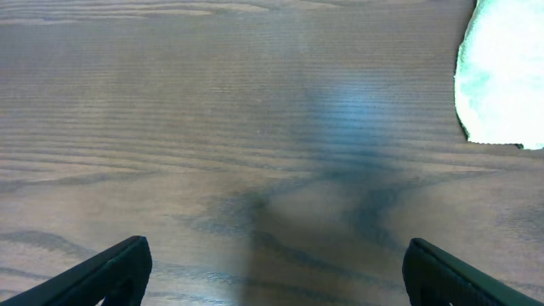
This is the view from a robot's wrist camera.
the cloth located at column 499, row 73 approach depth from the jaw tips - 15.2 centimetres
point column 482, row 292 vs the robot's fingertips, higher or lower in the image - lower
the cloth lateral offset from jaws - right: 17.9 centimetres
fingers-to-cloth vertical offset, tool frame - up: 3.4 centimetres
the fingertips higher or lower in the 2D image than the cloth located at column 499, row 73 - lower
